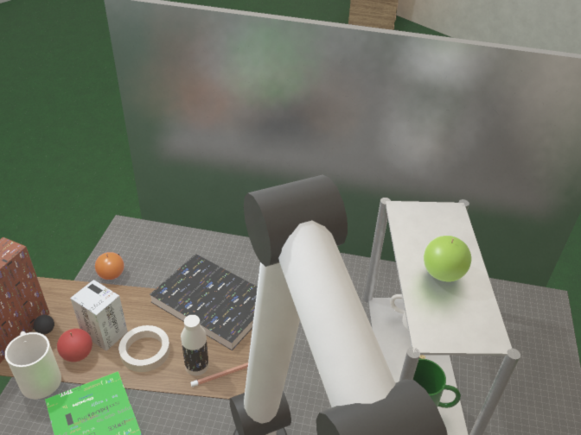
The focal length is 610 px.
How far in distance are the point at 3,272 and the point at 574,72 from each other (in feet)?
4.097

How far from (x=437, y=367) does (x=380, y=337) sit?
19.5 cm

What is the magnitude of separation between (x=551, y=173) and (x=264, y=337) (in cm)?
97.9

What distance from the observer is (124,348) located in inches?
51.41

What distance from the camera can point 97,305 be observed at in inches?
49.76

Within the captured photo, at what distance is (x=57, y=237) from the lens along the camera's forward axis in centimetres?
252.8

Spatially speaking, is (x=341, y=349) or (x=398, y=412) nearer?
(x=398, y=412)

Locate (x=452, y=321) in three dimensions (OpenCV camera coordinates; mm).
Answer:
(273, 176, 1027)

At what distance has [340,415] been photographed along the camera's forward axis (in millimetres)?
506

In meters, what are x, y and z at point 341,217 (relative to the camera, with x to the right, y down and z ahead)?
(0.053, 0.000, 0.633)

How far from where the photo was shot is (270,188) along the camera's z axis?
64.4 cm

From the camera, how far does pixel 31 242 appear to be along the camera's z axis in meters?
2.504

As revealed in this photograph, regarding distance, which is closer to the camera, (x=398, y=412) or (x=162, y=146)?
(x=398, y=412)

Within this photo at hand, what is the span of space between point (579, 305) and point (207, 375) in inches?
65.56

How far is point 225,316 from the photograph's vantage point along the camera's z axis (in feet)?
4.502

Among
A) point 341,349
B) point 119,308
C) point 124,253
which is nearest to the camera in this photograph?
point 341,349

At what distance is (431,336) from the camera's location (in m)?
1.003

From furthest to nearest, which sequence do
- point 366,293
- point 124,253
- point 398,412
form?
point 124,253 → point 366,293 → point 398,412

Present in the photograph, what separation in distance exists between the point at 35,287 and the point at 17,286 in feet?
0.175

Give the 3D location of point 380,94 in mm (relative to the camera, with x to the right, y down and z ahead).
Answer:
(212, -289, 1434)

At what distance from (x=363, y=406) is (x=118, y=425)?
81.5 centimetres

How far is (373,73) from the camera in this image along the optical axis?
140.3 cm
